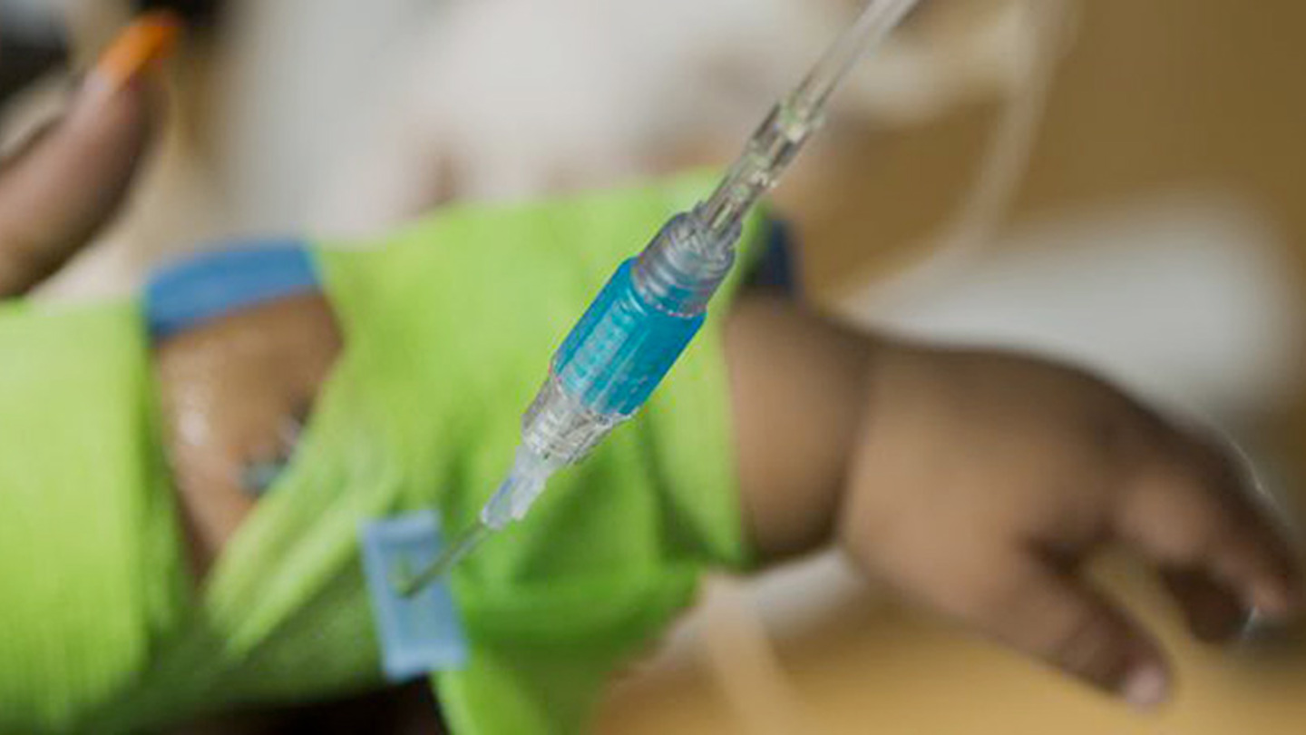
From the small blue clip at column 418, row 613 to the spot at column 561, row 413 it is 0.04 metres.
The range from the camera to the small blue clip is 0.30 metres.
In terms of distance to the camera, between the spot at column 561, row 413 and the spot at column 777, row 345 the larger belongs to the spot at column 777, row 345.
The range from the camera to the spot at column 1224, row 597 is 0.33 metres.
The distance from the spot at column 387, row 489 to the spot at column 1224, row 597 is 0.10 metres.
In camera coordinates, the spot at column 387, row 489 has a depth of 0.30 metres.
